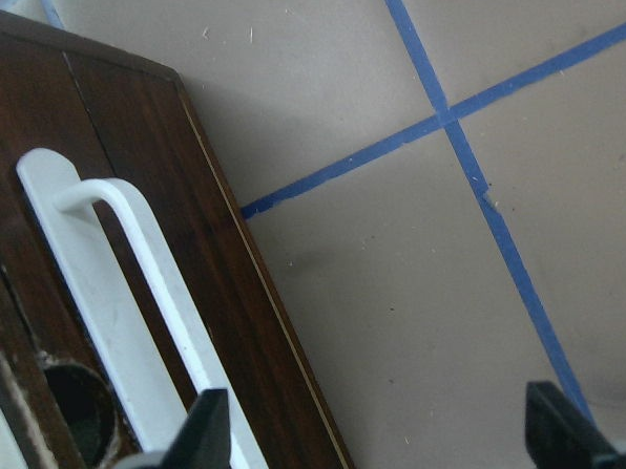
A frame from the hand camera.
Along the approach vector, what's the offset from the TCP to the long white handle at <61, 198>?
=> I'd say 1.7 in.
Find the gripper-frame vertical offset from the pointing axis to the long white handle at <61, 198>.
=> Shift 2.5 in up.
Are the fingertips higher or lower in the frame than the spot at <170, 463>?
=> In the frame, the fingertips appear higher than the spot at <170, 463>.
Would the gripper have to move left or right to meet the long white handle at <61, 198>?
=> Should be left.
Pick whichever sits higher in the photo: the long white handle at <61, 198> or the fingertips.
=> In the photo, the long white handle at <61, 198> appears higher than the fingertips.
